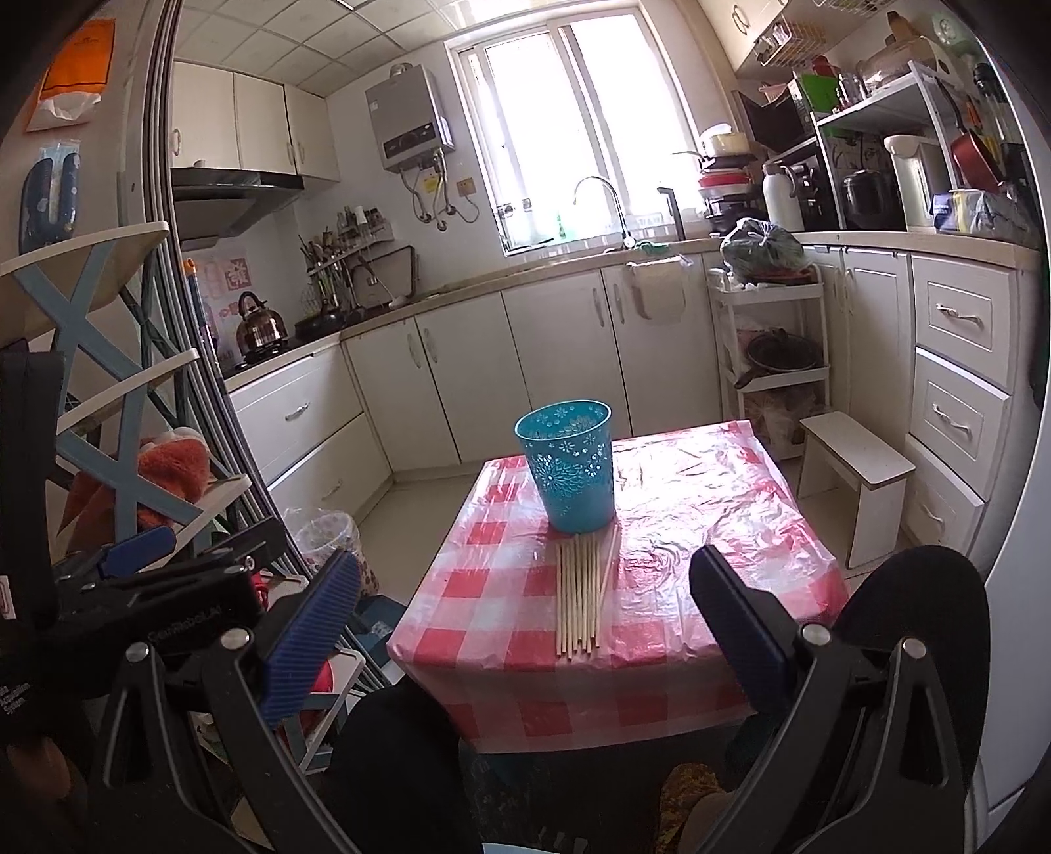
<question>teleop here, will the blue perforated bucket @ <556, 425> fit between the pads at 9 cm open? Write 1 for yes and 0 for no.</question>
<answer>0</answer>
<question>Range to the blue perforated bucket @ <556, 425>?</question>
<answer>61.3 cm</answer>
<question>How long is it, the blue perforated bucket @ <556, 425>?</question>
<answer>19.4 cm</answer>
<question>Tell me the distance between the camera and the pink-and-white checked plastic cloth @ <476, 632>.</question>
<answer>42.6 cm</answer>
